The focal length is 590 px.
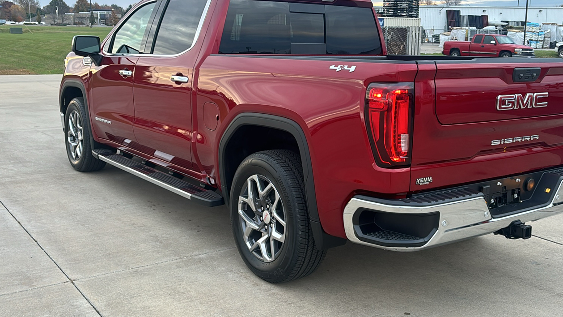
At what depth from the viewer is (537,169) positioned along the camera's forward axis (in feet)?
12.0

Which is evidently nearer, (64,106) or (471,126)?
(471,126)

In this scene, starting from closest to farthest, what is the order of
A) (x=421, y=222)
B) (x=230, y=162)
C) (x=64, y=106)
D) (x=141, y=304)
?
(x=421, y=222), (x=141, y=304), (x=230, y=162), (x=64, y=106)

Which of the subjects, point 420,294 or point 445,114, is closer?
point 445,114

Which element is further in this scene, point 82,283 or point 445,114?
point 82,283

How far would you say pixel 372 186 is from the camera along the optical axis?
3.08m

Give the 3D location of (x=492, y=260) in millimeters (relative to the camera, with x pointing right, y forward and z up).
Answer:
(1601, 4396, -776)

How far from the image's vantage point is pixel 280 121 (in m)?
3.62

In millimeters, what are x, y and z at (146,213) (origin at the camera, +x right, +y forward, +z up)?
(-1237, 5470, -502)

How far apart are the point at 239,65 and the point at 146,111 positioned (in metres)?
1.44

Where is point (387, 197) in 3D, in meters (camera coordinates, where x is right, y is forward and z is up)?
(0.56, 3.09, -0.21)

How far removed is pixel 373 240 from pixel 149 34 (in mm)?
3138

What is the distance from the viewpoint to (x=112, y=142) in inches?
237

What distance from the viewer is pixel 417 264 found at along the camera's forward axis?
14.2 feet

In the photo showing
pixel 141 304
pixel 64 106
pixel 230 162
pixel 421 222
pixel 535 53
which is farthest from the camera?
pixel 535 53

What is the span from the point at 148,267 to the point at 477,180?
2329 mm

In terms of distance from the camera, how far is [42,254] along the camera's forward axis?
174 inches

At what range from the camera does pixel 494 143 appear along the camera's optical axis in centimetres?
333

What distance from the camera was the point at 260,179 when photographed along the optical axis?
390 cm

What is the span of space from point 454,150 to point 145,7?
3559 mm

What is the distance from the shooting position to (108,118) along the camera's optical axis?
234 inches

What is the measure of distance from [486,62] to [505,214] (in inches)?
35.1

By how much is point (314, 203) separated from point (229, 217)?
2.18m
